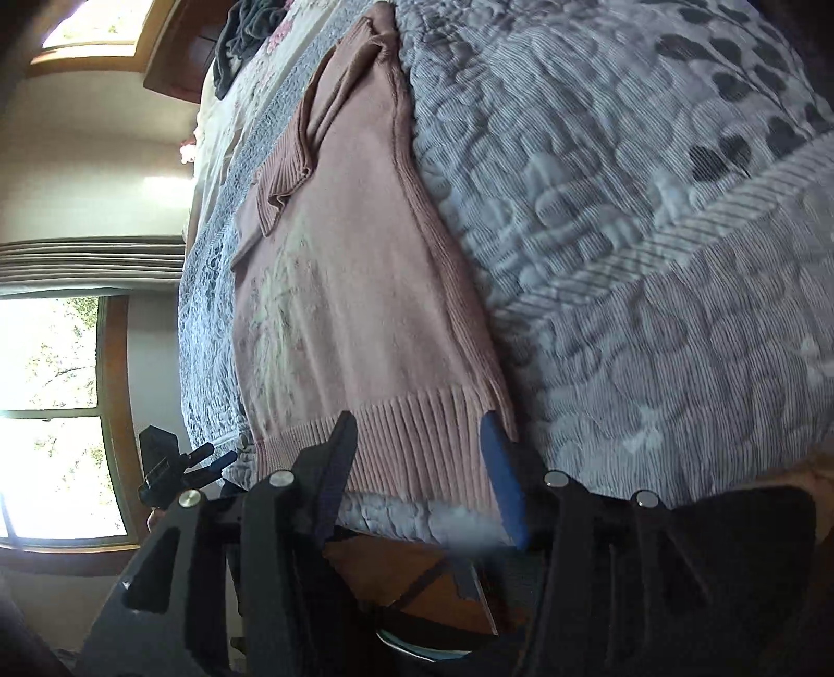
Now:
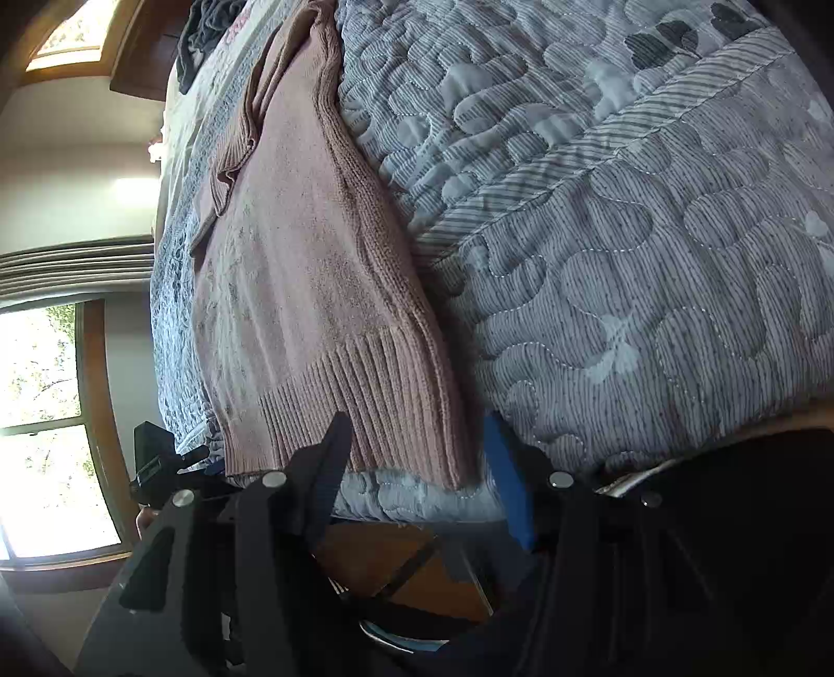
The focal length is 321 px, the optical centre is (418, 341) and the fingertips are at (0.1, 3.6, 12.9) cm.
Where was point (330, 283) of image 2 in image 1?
[406, 339]
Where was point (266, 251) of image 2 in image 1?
[325, 287]
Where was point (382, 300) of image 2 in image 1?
[461, 366]
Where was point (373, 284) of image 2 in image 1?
[455, 351]
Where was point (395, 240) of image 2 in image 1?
[475, 313]
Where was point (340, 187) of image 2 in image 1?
[425, 257]
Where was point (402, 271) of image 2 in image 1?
[483, 345]
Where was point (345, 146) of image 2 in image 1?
[429, 214]
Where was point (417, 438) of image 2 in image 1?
[479, 479]
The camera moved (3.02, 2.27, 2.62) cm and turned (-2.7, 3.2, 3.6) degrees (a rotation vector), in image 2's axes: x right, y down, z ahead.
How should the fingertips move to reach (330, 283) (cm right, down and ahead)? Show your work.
Same point in image 1: (406, 339)
Lens distortion: small
With the camera's turn undone = (406, 339) rotated by (2.7, -3.2, -3.6) degrees = (387, 325)
Parallax in x = 387 - 330 = 57 px
Pixels from centre = 387 - 418 = -31 px
Depth = (focal length × move right - pixels from centre × move ahead) / parallax = (321 × 3.02 - (-31) × 2.62) / 57 = (969.42 - (-81.22)) / 57 = 1050.64 / 57 = 18.4 cm
Right of the camera ≈ -5.2 cm
Down from the camera ≈ -3.5 cm
Offset = (right, down, depth) - fingertips = (-5.2, -3.5, 18.4) - (0.1, 3.6, 12.9) = (-5.3, -7.1, 5.5) cm
Is that point where the fingertips would close? no
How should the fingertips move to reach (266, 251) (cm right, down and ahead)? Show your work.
Same point in image 1: (325, 287)
Lens distortion: too large to triangulate
Depth ≈ 24.1 cm
Right of the camera ≈ -12.8 cm
Down from the camera ≈ -7.6 cm
Offset = (right, down, depth) - fingertips = (-12.8, -7.6, 24.1) - (0.1, 3.6, 12.9) = (-12.9, -11.2, 11.2) cm
Is that point where the fingertips would close? no
